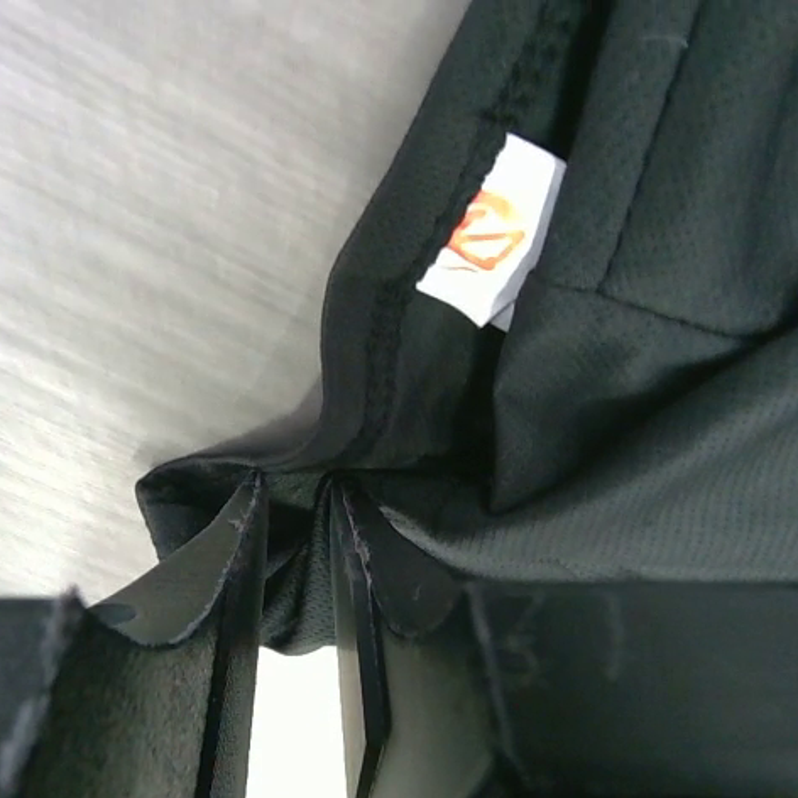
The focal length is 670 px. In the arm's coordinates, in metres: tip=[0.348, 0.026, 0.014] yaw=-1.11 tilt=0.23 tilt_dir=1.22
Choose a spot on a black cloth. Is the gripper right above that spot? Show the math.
Black cloth: pixel (655, 338)
Spot straight below the gripper: (304, 485)
Offset right in the image: about 0.062 m
Offset up in the image: about 0.045 m
Image right, in the arm's axes = (cos(yaw), sin(yaw)) = (cos(-1.11), sin(-1.11)) = (0.445, -0.896)
Image up, in the arm's axes = (-sin(yaw), cos(yaw)) = (0.896, 0.445)
Move = offset right * image right + offset up * image up = 0.062 * (0.445, -0.896) + 0.045 * (0.896, 0.445) = (0.068, -0.036) m
Goal = tip + move = (0.348, 0.026) + (0.068, -0.036) = (0.416, -0.010) m
Distance to move = sqrt(0.068^2 + (-0.036)^2) = 0.077 m
Lined up (within 0.02 m)? 0.077 >= 0.02, so no
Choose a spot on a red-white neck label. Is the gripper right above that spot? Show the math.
Red-white neck label: pixel (497, 232)
Spot straight below the gripper: (304, 485)
Offset right in the image: about 0.032 m
Offset up in the image: about 0.061 m
Image right, in the arm's axes = (cos(yaw), sin(yaw)) = (cos(-1.11), sin(-1.11)) = (0.445, -0.896)
Image up, in the arm's axes = (-sin(yaw), cos(yaw)) = (0.896, 0.445)
Move = offset right * image right + offset up * image up = 0.032 * (0.445, -0.896) + 0.061 * (0.896, 0.445) = (0.069, -0.002) m
Goal = tip + move = (0.348, 0.026) + (0.069, -0.002) = (0.417, 0.024) m
Distance to move = sqrt(0.069^2 + (-0.002)^2) = 0.069 m
Lined up (within 0.02 m)? 0.069 >= 0.02, so no
